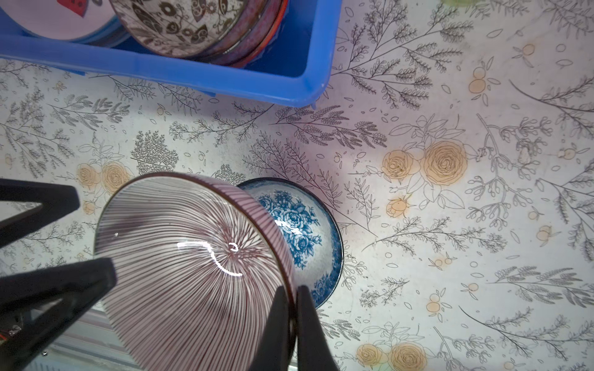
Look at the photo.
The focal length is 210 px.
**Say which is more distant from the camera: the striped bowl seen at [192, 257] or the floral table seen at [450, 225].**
the floral table

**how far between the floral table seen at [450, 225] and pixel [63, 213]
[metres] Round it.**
0.30 meters

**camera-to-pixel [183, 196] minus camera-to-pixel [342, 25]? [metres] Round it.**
-0.07 meters

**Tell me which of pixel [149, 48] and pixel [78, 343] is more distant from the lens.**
pixel [78, 343]

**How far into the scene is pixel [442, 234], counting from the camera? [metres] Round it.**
0.20 meters

